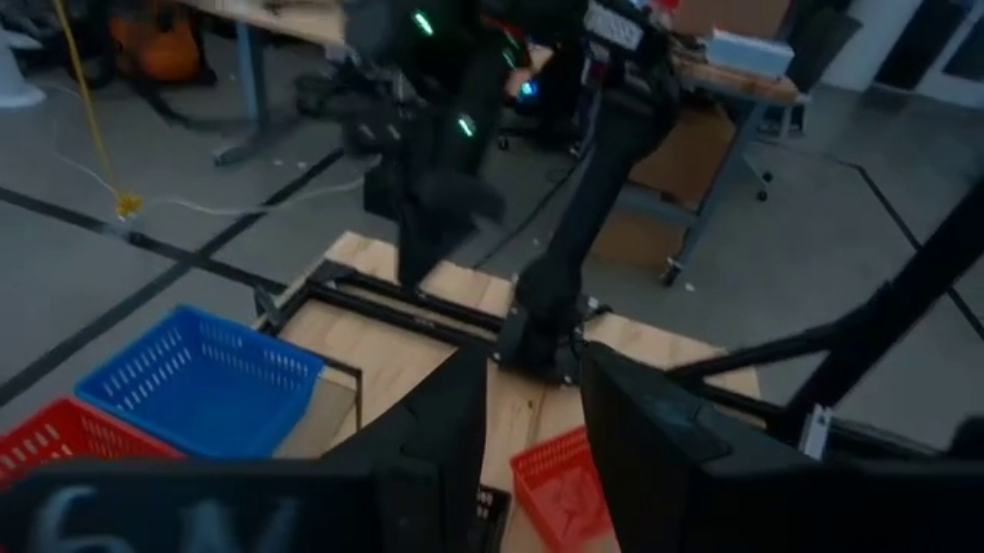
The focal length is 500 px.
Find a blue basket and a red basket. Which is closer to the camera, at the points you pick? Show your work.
Blue basket: pixel (206, 384), depth ≈ 46.1 cm
Red basket: pixel (555, 475), depth ≈ 61.0 cm
Compare the depths: 46.1 < 61.0
Closer: blue basket
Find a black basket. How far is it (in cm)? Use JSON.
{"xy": [494, 498], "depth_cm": 53.6}
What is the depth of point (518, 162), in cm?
319.5
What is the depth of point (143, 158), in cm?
252.5
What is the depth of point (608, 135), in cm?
55.6
